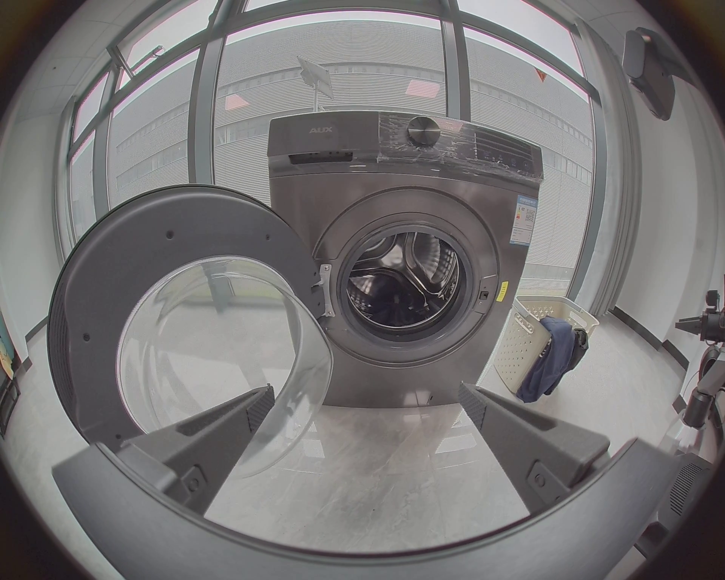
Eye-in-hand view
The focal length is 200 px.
[request] What depth does the camera see pixel (436,381) at?
[reply] About 55.4 centimeters.
[request] I need to know if pixel (458,272) is closer than 30 centimeters to the camera. Reply YES or NO.
[reply] NO.
[request] Which is nearest the camera out of pixel (206,271) and pixel (354,392)?
[reply] Pixel (206,271).
[request] distance from camera to pixel (426,286)?
[reply] About 74.4 centimeters.
[request] camera to pixel (520,223) distance pls
[reply] About 34.8 centimeters.
